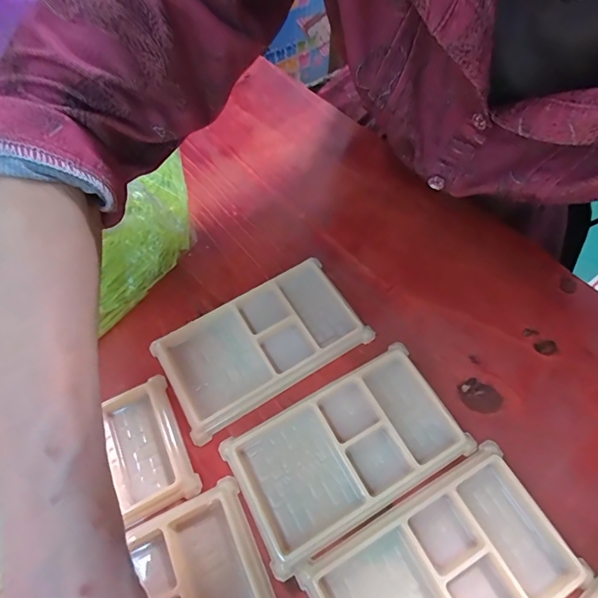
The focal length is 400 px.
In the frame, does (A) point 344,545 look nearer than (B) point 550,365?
Yes

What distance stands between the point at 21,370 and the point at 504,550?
25.7 centimetres

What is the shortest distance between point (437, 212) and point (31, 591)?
1.082ft

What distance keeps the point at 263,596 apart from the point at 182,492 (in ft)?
0.23

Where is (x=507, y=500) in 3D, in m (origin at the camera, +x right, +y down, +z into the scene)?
(0.120, 0.116, 0.229)

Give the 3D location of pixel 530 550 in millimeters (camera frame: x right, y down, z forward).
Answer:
(128, 139, 219)

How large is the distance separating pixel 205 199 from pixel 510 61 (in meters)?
0.24

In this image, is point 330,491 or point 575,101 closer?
point 575,101

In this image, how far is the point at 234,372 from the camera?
27.1 centimetres

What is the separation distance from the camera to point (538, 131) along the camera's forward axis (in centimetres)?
21.0

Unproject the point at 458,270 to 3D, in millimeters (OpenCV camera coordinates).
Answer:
(122, -22, 304)

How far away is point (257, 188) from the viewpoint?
351 millimetres

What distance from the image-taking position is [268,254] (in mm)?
316

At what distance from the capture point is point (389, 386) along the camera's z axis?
10.34 inches

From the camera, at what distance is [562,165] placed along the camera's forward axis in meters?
0.24

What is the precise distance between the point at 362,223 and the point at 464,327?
0.377 feet

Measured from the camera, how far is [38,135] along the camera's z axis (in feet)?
0.55

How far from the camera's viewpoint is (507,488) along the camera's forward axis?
0.23 metres

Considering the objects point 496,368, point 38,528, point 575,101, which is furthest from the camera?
point 496,368

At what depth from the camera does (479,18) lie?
0.617ft

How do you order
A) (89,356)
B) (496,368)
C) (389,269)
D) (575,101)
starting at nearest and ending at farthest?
(89,356), (575,101), (496,368), (389,269)

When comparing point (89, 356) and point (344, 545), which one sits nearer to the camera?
point (89, 356)

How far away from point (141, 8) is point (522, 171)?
232 millimetres
